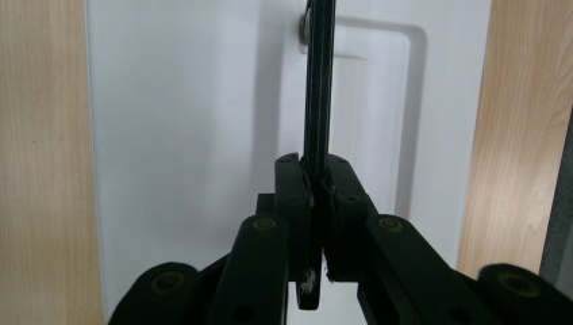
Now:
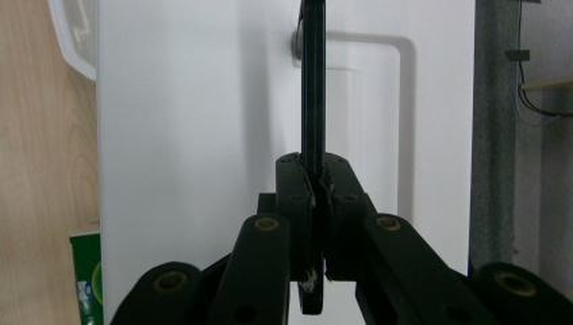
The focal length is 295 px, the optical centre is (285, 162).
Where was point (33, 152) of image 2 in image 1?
[75, 296]
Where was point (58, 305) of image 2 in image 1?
out of view
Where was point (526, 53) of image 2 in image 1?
out of view
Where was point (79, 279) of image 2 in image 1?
out of view
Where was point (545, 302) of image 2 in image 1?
on the gripper
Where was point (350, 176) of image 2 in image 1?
on the gripper
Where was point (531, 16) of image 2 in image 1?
out of view
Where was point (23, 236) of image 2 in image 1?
out of view
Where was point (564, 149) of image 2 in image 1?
out of view
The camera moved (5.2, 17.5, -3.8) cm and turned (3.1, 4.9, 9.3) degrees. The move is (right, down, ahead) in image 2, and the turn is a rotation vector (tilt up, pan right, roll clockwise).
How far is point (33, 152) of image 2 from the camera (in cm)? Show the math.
Same point in image 1: (75, 296)
Lens distortion: small
Without the rotation = (75, 296) rotated by (-3.1, -4.9, -9.3) degrees = (56, 363)
Disparity in y = 363 - 152 = 211 px
Pixels from centre = 363 - 162 = 201 px
Depth = (focal length × move down - pixels from centre × move ahead) / disparity = (295 × 17.5 - 201 × (-3.8)) / 211 = (5162.5 - (-763.8)) / 211 = 5926.3 / 211 = 28.1 cm
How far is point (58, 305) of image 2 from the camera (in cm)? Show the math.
Same point in image 1: out of view, so can't triangulate
Depth ≈ 29.1 cm
